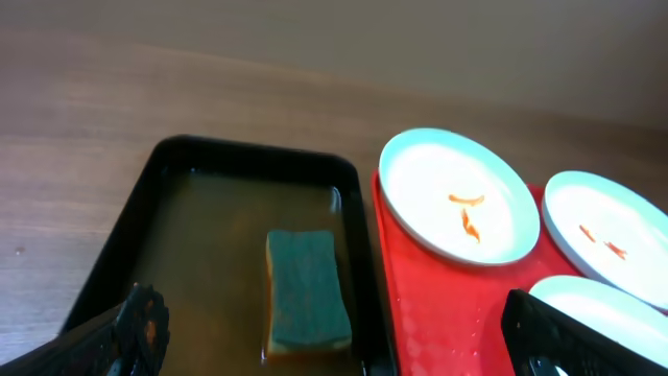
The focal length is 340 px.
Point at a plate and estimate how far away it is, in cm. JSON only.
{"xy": [442, 170], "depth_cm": 40.4}
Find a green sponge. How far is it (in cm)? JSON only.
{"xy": [309, 322], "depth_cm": 22.2}
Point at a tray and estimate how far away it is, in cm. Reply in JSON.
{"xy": [221, 191], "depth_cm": 32.3}
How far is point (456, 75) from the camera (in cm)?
62.2
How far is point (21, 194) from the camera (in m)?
0.276
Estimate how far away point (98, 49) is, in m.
0.468
